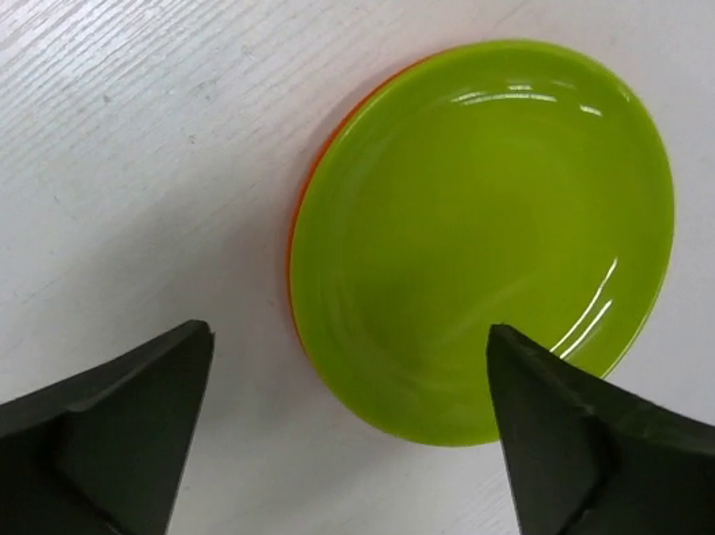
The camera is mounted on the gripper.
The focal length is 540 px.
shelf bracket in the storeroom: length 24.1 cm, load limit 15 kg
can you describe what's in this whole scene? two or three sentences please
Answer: a shiny green plate sits on a whitish surface with faint lines, and an orange edge peeks out from underneath it on the left. two dark gripper fingers reach in from the bottom corners, and the right one overlaps the green plate.
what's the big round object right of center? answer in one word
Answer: plate
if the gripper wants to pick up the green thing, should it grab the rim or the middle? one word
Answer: rim
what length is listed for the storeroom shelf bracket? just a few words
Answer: 24.1 cm
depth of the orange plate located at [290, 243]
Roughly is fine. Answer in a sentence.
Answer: The distance between the lens and the orange plate located at [290, 243] is 18 centimetres.
